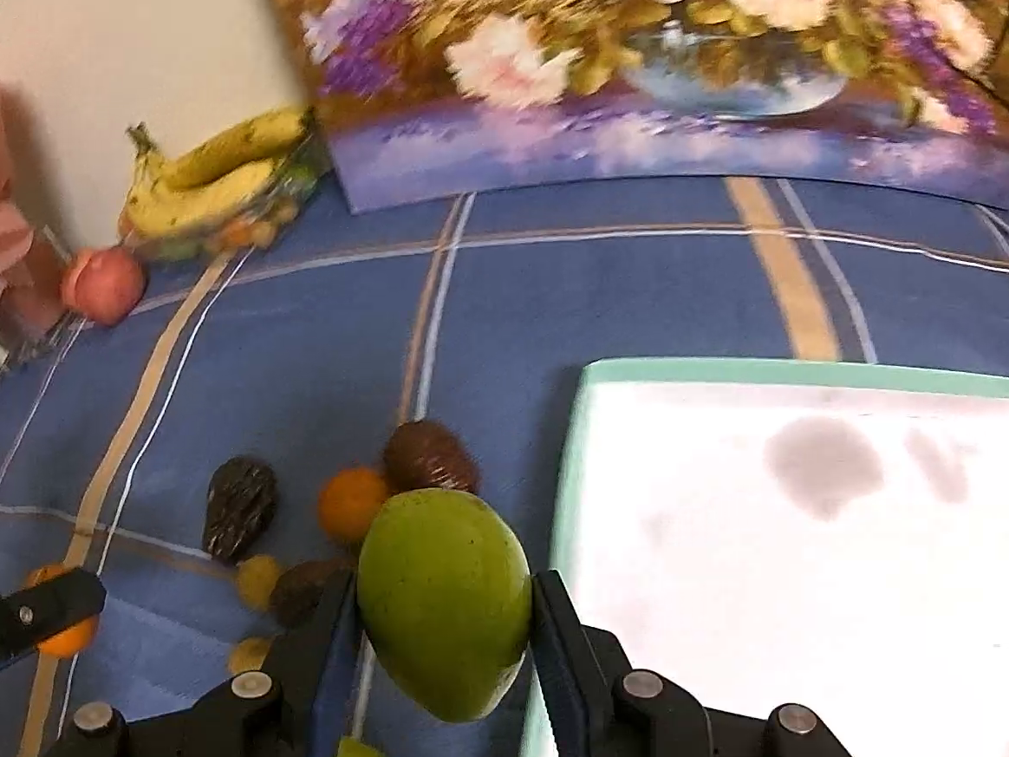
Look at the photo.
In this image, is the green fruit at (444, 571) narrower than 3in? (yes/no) Yes.
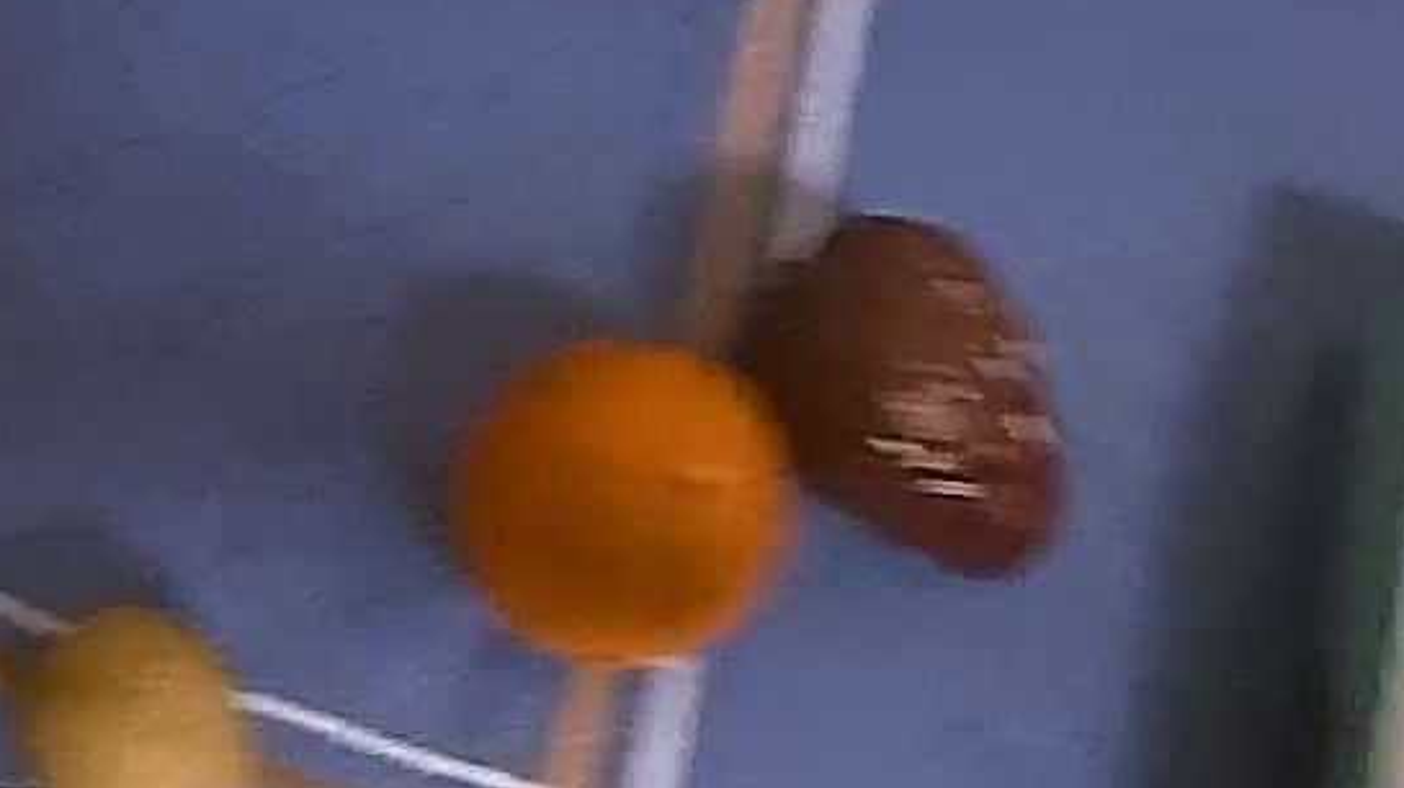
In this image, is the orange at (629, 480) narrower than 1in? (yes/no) No.
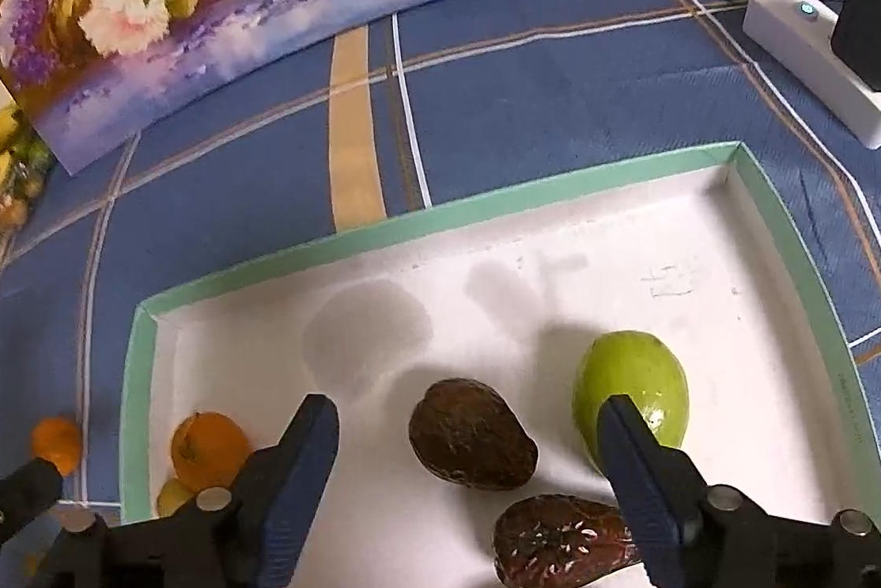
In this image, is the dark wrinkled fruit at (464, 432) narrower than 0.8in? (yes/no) No.
